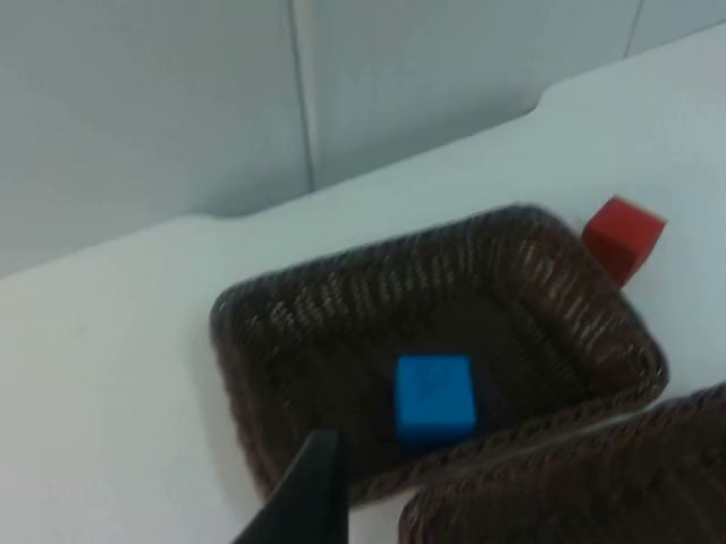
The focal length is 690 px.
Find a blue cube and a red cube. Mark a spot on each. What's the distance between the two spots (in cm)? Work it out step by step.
Blue cube: at (435, 391), depth ≈ 47.1 cm
Red cube: at (621, 235), depth ≈ 58.1 cm
Gap in the image plane ≈ 20.0 cm
Depth gap = 58.1 - 47.1 = 11.0 cm
Total distance = sqrt(gap in the image plane^2 + depth gap^2) = sqrt(20.0^2 + 11.0^2) = 22.8 cm
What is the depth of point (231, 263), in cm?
62.6
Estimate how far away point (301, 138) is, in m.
0.665
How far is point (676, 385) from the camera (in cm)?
54.7
